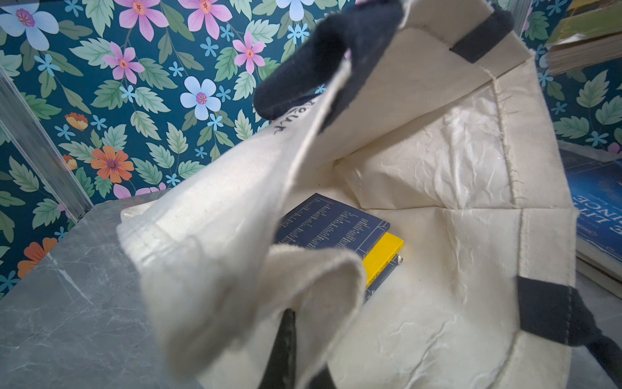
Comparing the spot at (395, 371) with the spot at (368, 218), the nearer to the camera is the spot at (395, 371).
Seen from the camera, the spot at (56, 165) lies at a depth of forty-seven centimetres.
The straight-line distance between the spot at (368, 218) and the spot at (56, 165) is sixty-five centimetres.
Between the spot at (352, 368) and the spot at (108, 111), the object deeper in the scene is the spot at (108, 111).
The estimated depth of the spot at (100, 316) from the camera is twenty-seven centimetres.
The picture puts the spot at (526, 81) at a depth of eighteen centimetres.
